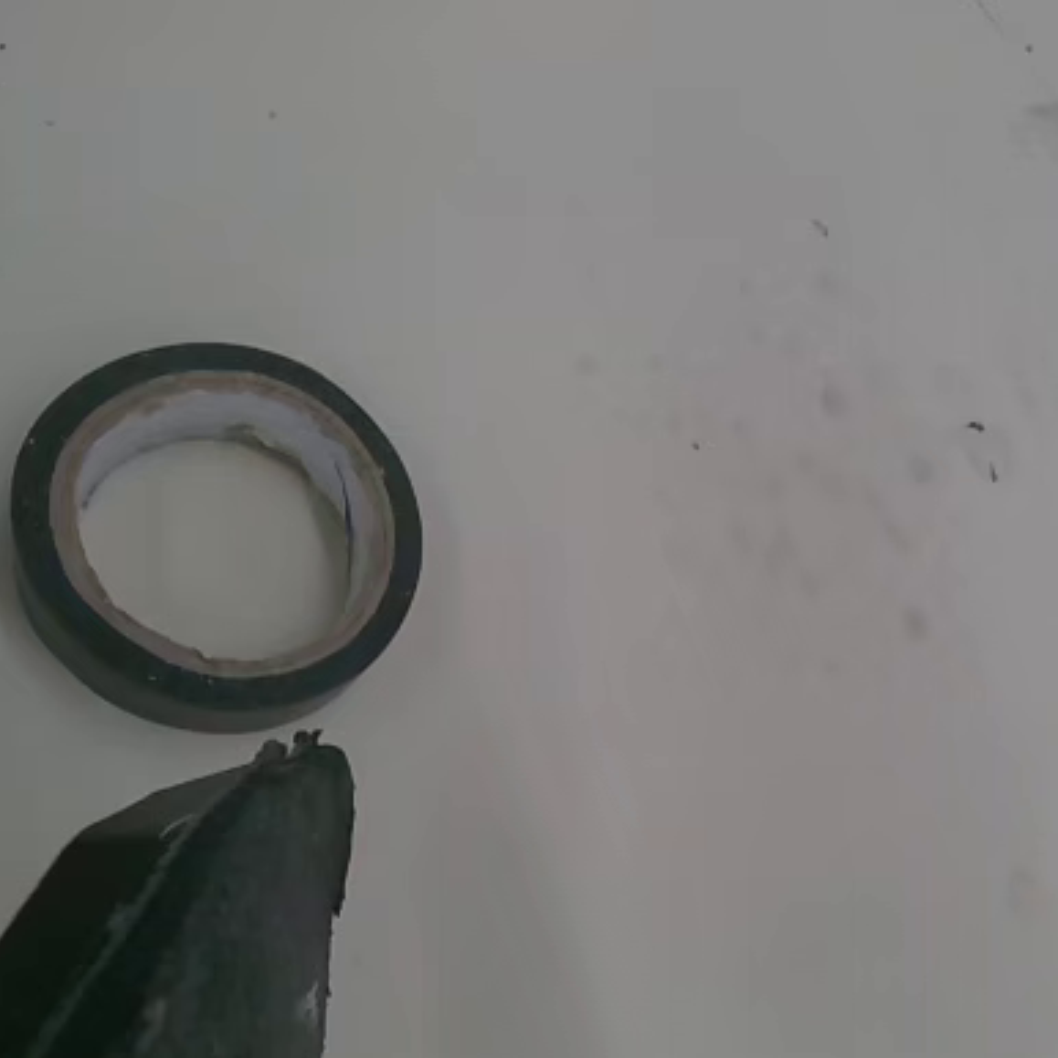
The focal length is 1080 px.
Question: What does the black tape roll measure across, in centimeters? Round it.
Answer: 5 cm.

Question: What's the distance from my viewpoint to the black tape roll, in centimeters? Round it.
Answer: 14 cm.

